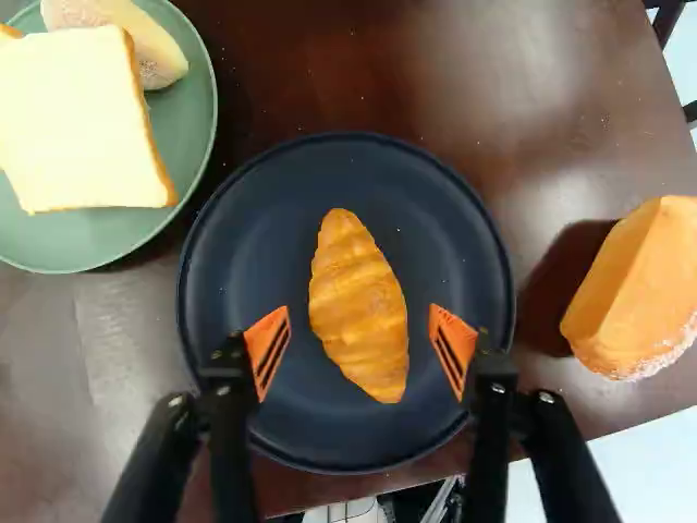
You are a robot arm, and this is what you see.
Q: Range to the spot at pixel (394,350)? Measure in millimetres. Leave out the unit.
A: 173
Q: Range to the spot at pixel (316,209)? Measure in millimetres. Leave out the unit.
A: 212
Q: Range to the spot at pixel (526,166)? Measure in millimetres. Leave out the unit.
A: 216
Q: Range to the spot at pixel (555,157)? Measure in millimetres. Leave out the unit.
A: 216
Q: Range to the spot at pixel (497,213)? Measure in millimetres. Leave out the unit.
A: 215
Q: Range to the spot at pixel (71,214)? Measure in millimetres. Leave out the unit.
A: 214
